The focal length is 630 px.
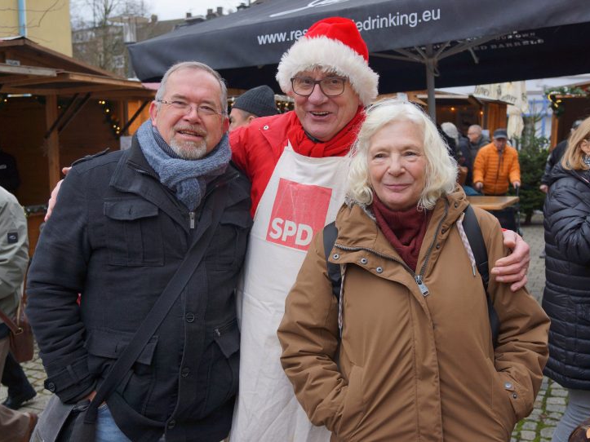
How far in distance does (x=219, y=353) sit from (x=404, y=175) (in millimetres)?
921

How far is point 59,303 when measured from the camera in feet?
7.18

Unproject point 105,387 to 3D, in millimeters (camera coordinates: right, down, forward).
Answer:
(-640, 564, 2149)

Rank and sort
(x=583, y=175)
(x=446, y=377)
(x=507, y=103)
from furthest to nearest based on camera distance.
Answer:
(x=507, y=103) > (x=583, y=175) > (x=446, y=377)

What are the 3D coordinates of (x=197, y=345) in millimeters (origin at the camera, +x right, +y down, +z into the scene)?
(-335, 429, 2188)

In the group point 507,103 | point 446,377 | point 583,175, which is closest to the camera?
point 446,377

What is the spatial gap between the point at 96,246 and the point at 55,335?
33 cm

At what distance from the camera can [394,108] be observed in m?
2.11

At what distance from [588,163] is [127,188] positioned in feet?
8.28

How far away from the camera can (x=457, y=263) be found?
6.45 feet

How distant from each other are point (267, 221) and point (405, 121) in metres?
0.67

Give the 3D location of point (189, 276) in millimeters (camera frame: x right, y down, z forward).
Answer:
(-362, 192, 2186)

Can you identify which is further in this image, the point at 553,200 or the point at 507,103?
the point at 507,103

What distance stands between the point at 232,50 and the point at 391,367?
2.81m

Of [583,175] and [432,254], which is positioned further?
[583,175]

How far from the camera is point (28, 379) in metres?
5.42

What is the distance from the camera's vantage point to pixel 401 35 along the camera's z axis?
354 centimetres

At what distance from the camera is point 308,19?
3706mm

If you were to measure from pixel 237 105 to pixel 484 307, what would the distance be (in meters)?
3.50

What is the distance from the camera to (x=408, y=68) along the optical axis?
6256mm

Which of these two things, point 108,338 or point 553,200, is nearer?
point 108,338

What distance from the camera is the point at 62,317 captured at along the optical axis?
2188 millimetres

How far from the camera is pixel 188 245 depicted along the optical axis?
2.22 meters
